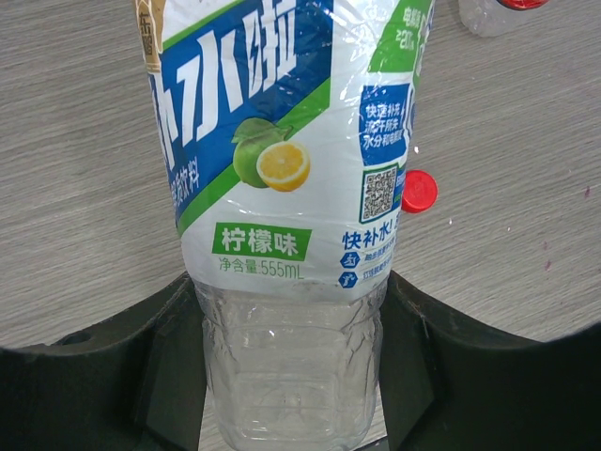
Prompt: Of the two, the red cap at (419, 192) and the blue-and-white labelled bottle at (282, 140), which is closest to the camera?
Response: The blue-and-white labelled bottle

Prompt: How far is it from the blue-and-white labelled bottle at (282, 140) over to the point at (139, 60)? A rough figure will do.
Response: 246 millimetres

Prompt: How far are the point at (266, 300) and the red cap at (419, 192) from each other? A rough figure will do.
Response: 206 millimetres

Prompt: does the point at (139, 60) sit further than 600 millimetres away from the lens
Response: No

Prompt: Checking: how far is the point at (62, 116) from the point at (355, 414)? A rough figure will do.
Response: 271 millimetres

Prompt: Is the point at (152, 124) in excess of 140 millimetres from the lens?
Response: Yes

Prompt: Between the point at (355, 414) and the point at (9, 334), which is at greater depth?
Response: The point at (9, 334)

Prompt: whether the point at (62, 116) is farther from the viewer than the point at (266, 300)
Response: Yes

